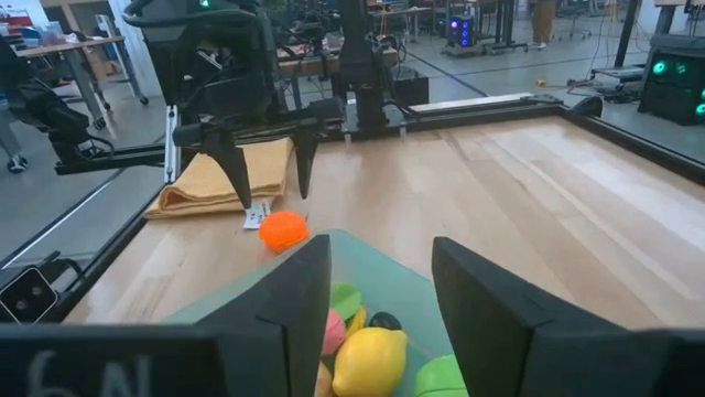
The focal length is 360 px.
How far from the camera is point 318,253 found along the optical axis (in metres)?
0.09

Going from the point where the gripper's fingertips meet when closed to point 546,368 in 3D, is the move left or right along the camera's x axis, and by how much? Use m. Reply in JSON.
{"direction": "right", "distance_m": 0.019}

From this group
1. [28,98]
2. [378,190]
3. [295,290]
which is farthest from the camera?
[28,98]

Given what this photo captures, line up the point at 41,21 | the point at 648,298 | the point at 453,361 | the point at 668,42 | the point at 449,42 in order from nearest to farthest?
the point at 453,361 < the point at 648,298 < the point at 668,42 < the point at 41,21 < the point at 449,42

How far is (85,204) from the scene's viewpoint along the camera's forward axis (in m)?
2.47

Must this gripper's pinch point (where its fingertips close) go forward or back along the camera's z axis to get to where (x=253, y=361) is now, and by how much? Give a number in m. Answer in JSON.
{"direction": "back", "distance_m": 0.065}

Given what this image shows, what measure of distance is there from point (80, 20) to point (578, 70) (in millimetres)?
5742

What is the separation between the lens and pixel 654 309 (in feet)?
0.93

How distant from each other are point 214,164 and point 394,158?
30.5cm

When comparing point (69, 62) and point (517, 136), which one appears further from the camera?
point (69, 62)

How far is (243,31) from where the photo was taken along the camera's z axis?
0.33 metres

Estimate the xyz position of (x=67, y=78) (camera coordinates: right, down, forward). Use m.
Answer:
(-2.831, -1.159, 3.498)

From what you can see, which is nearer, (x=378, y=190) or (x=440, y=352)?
(x=440, y=352)

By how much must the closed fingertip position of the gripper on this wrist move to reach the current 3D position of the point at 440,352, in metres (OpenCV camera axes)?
(0.055, 0.097, 0.152)

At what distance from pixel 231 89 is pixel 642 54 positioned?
4.96m

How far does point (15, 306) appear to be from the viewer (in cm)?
30.2

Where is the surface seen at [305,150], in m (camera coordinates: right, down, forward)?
(-0.049, -0.048, 0.381)

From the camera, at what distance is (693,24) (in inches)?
117.02

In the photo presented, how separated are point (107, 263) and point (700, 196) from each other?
69.4 centimetres

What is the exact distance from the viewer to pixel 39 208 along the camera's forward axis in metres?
2.44

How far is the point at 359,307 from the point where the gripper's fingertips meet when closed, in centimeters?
18.8

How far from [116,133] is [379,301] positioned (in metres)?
3.88

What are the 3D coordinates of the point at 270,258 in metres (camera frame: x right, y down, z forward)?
(-0.090, 0.070, 0.392)

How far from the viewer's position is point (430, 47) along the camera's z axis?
5005 mm

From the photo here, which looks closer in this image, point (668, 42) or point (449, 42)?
point (668, 42)

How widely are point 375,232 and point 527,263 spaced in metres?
0.16

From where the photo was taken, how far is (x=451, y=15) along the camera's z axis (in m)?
4.87
